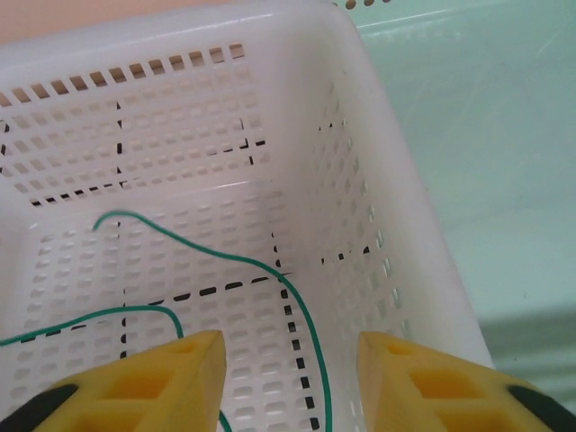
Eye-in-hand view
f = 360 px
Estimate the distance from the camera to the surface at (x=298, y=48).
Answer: 172 mm
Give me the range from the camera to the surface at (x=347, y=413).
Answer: 170 mm
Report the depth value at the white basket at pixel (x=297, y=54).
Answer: 174 mm
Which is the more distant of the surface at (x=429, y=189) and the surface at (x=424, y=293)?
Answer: the surface at (x=429, y=189)
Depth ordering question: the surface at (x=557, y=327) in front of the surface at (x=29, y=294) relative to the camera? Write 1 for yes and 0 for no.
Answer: 1
